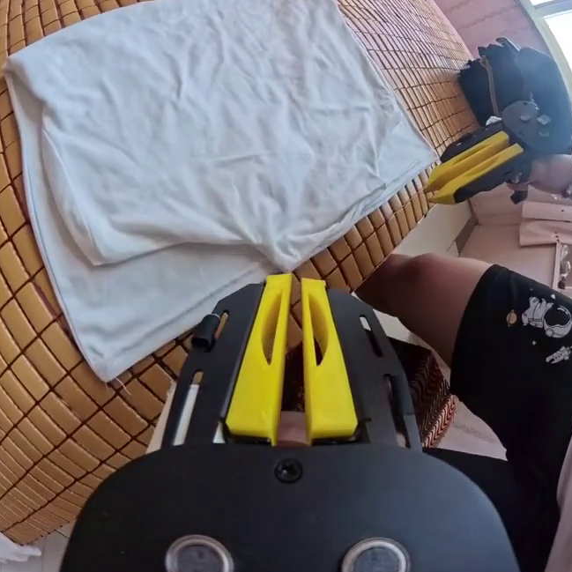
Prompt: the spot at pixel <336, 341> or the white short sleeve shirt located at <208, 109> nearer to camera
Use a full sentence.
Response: Of the spot at pixel <336, 341> and the white short sleeve shirt located at <208, 109>, the camera is closer to the spot at pixel <336, 341>.

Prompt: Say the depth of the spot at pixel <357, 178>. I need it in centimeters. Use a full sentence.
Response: The spot at pixel <357, 178> has a depth from the camera of 24.5cm.

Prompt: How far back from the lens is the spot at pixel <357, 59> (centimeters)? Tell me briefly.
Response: The depth of the spot at pixel <357, 59> is 24.1cm.

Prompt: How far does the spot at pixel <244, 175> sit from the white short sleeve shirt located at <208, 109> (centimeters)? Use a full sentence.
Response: The real-world distance between the white short sleeve shirt located at <208, 109> and the spot at pixel <244, 175> is approximately 6.9cm.

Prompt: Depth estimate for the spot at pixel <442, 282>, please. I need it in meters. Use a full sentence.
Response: Relative to the camera, the spot at pixel <442, 282> sits at a depth of 0.340m.

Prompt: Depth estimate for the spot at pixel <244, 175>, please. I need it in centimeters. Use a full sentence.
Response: The spot at pixel <244, 175> has a depth from the camera of 19.6cm.

